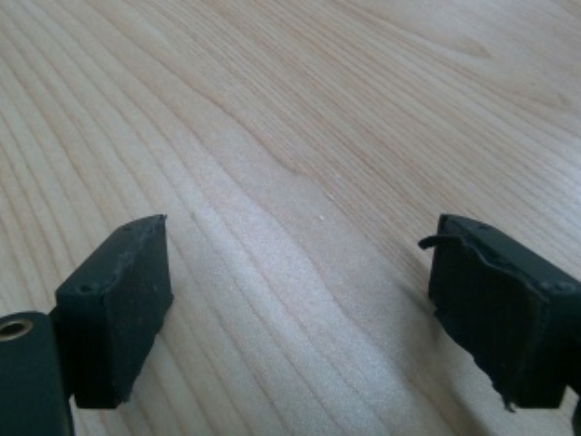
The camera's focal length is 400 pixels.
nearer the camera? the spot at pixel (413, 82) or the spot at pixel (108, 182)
the spot at pixel (108, 182)
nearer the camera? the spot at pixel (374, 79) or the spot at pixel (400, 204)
the spot at pixel (400, 204)
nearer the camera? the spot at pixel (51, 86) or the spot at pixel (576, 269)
the spot at pixel (576, 269)
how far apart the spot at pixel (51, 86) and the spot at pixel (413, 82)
roughly 0.133 m
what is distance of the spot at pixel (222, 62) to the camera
roughly 0.149 m
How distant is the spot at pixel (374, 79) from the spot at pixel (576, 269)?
roughly 0.089 m
